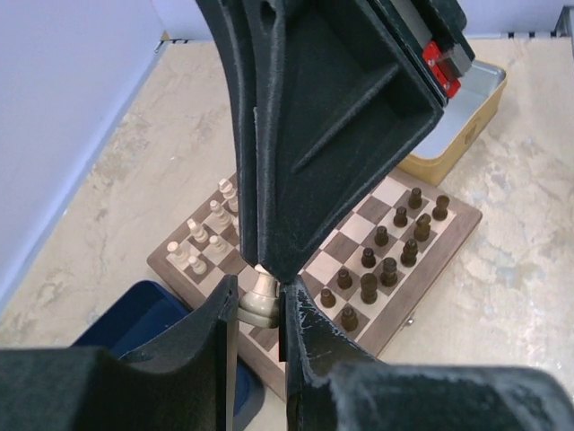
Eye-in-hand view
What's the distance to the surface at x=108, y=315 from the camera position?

Approximately 42.4cm

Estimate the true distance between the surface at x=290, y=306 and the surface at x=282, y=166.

Approximately 4.4cm

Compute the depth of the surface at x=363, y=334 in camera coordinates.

Approximately 38.3cm

